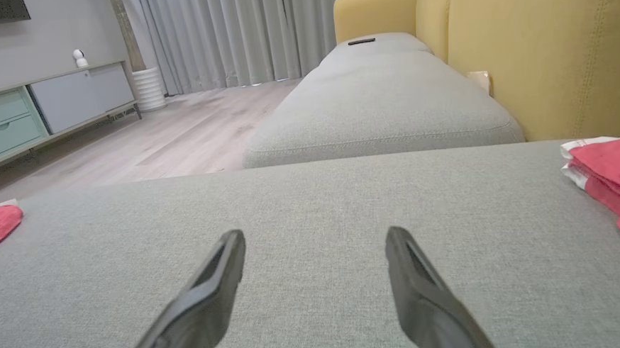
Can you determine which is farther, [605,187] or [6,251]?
[6,251]

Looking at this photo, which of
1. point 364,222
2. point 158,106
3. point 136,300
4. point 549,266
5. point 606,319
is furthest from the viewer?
point 158,106

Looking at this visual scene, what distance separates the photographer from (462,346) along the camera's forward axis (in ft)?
0.214

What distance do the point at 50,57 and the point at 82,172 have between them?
139.7 centimetres

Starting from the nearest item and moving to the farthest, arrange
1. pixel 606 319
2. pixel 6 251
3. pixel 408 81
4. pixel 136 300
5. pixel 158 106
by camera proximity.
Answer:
pixel 606 319 → pixel 136 300 → pixel 6 251 → pixel 408 81 → pixel 158 106

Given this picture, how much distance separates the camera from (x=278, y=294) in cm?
24.3

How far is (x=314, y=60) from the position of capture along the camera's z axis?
3.842m

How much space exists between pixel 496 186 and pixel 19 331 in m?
0.432

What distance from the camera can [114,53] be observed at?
3432 millimetres

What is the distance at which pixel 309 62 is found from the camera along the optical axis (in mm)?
3867

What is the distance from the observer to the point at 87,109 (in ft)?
8.452

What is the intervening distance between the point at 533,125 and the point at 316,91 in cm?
53.0

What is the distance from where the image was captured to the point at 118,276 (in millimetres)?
294

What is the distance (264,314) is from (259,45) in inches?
155.49

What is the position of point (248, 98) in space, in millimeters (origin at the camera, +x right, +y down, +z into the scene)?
(-554, -673, 3247)

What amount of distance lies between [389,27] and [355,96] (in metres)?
2.172

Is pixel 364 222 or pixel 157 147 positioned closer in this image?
pixel 364 222

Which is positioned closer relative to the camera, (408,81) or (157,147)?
(408,81)

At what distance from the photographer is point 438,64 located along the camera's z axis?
3.776 feet

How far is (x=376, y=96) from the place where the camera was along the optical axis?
0.833 meters

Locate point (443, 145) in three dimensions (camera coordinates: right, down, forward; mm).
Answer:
(244, -51, 650)

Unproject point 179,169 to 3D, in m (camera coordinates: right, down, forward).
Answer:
(-0.643, -0.019, 1.739)

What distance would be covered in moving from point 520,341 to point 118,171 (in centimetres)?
204.5
